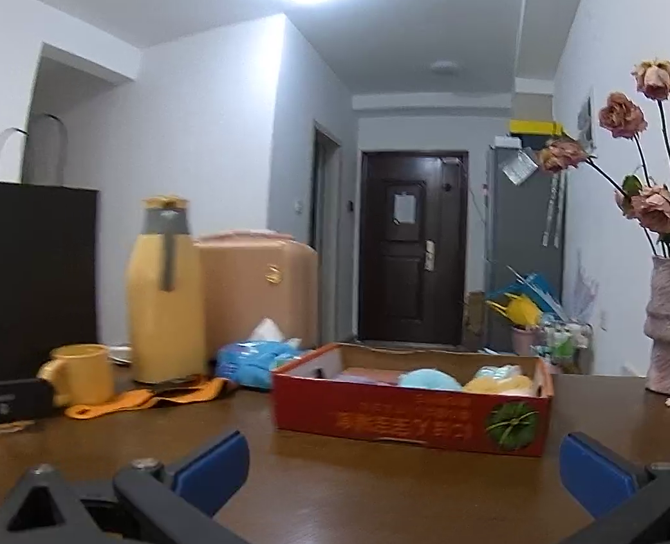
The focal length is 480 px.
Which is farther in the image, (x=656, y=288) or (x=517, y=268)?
(x=517, y=268)

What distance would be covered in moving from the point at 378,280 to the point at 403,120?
179.2 centimetres

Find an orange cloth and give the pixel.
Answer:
(148, 402)

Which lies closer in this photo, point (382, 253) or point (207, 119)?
point (207, 119)

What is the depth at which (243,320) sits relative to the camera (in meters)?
0.868

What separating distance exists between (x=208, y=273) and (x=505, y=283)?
8.820 ft

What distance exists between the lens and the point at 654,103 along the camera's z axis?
49.06 inches

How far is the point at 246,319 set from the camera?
2.843 feet

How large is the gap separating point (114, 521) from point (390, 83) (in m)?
4.921

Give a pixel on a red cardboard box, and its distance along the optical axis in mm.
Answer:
[405,425], 504 mm

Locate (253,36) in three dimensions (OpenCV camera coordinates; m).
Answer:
(-0.649, -1.740, 3.206)

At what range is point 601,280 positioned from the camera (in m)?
1.994

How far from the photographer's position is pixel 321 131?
411.1 centimetres

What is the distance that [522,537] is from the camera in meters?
0.306

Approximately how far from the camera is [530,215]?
3112 mm

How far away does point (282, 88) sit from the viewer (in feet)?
10.661

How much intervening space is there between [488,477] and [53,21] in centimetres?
367.8

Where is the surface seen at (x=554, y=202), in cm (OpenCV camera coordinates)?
(149.9, -50.9, 305.6)

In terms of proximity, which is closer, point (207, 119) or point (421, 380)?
point (421, 380)
